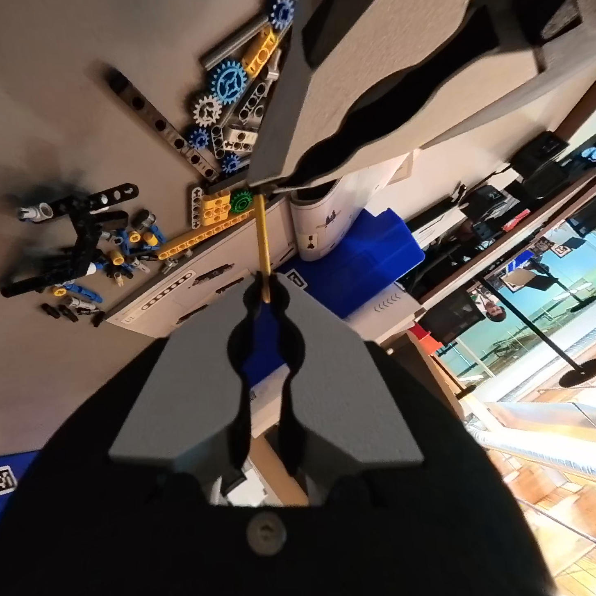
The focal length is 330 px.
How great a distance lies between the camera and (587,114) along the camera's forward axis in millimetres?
674

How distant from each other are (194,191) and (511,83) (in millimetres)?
176

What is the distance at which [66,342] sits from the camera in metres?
0.261

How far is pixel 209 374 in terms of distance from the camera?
8.0 cm

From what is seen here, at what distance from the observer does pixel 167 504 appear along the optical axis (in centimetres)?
5.4

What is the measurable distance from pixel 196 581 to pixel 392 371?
0.061m

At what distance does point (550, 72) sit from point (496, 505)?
0.129 m

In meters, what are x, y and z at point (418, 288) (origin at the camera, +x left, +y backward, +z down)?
(-0.745, -2.191, -0.058)

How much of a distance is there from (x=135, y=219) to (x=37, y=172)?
64 millimetres

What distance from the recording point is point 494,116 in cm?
12.9

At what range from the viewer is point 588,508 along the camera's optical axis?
12.179 ft

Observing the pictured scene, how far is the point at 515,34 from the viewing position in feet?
0.341

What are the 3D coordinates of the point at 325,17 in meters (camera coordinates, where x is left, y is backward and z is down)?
(-0.006, -0.086, -0.070)

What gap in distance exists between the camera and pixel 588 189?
84.58 inches

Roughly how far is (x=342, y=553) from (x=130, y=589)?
0.029 metres

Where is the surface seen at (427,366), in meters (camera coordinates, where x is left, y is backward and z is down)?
(-0.212, -0.575, 0.115)

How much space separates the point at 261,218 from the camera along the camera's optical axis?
0.484 ft
